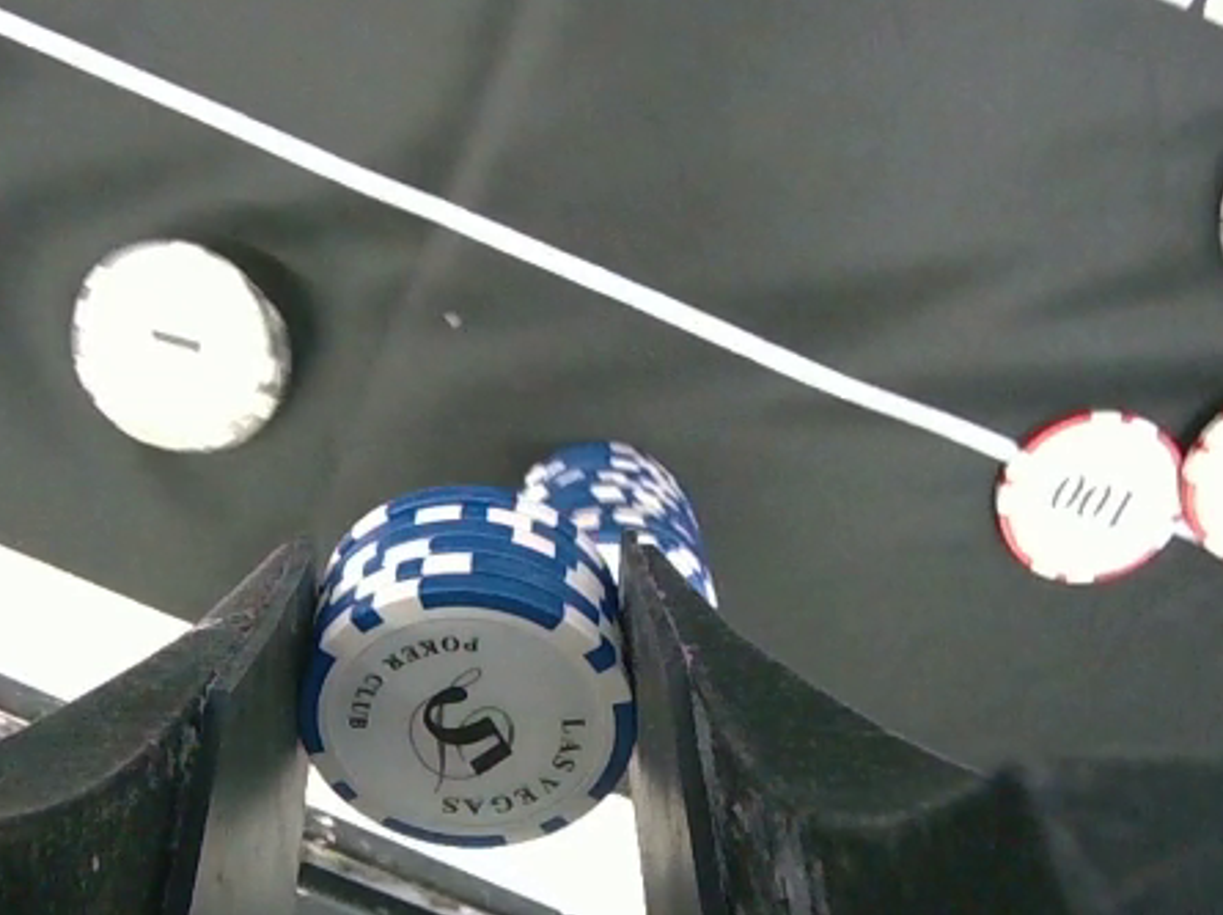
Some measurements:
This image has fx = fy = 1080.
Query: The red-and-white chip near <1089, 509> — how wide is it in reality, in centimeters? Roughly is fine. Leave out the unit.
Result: 4
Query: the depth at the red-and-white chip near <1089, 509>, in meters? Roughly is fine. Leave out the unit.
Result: 0.24
